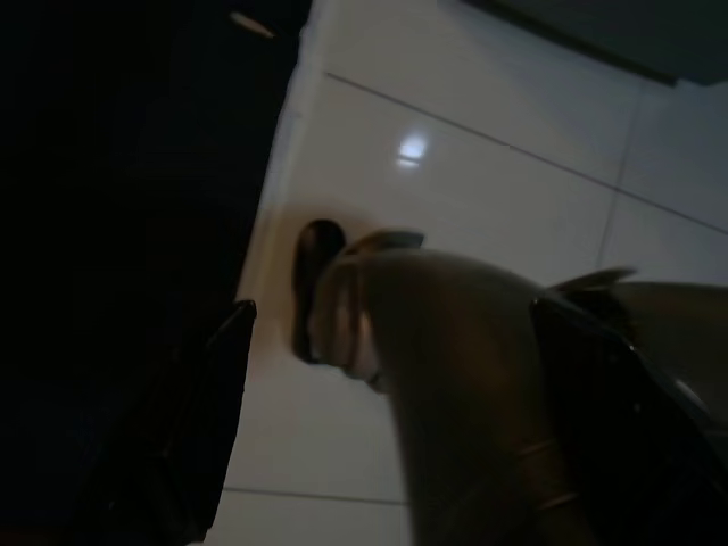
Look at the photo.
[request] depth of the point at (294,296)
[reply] 60.7 cm, roughly.
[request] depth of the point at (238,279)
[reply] 55.1 cm, roughly.
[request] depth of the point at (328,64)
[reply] 58.9 cm, roughly.
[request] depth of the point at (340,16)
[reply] 58.5 cm, roughly.
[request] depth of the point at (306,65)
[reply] 55.9 cm, roughly.
